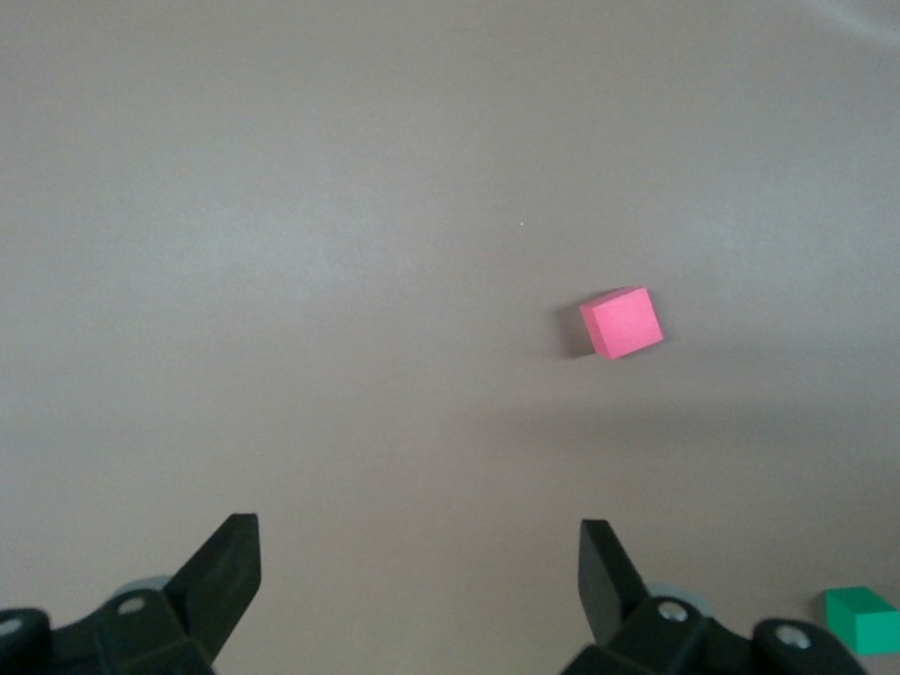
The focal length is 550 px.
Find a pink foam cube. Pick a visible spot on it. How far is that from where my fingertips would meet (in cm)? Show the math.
Where the fingertips would meet: at (420, 549), depth ~ 16.4 cm
Pink foam cube: at (620, 319), depth ~ 56.8 cm
Ahead = object depth - fingertip depth = 56.8 - 16.4 = 40.4 cm
Right of the fingertips ~ 18.4 cm
Down from the fingertips ~ -8.7 cm
Total distance = sqrt(ahead**2 + right**2 + down**2) = sqrt(40.4**2 + 18.4**2 + (-8.7)**2) = 45.2 cm
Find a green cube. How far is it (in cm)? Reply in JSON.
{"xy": [861, 618], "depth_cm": 60.9}
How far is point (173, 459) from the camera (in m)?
0.650
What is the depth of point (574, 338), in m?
0.631
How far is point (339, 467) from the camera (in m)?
0.649
